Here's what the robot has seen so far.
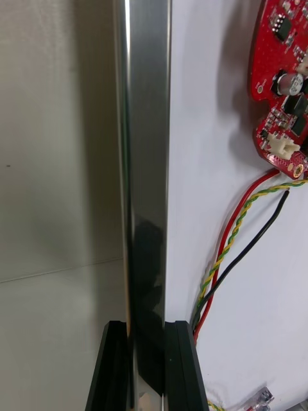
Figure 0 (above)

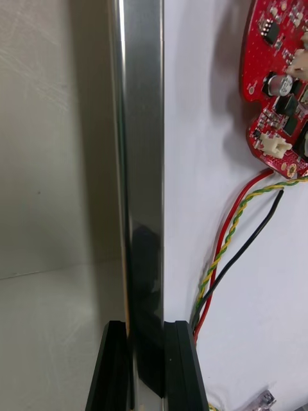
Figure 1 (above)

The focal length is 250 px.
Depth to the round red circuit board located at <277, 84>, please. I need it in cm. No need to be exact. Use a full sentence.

From the viewpoint of this photo, the round red circuit board located at <277, 84> is 10 cm away.

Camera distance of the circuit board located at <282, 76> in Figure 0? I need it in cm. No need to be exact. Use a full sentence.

The camera sees the circuit board located at <282, 76> in Figure 0 at a depth of 10 cm.

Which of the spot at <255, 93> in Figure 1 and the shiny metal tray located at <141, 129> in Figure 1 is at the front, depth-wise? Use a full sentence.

Between the spot at <255, 93> in Figure 1 and the shiny metal tray located at <141, 129> in Figure 1, the one more in the foreground is the shiny metal tray located at <141, 129> in Figure 1.

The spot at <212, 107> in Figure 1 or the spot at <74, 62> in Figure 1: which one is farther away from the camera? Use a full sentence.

Of the spot at <212, 107> in Figure 1 and the spot at <74, 62> in Figure 1, the more distant from the viewpoint is the spot at <212, 107> in Figure 1.

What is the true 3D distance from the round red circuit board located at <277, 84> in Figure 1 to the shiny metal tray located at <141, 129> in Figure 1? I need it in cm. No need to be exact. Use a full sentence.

The 3D distance between the round red circuit board located at <277, 84> in Figure 1 and the shiny metal tray located at <141, 129> in Figure 1 comes to 7 cm.

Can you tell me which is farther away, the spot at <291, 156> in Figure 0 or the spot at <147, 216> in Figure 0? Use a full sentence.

Seen from the camera, of the spot at <291, 156> in Figure 0 and the spot at <147, 216> in Figure 0 the further one is the spot at <291, 156> in Figure 0.

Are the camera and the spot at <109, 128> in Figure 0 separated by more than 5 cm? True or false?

True.

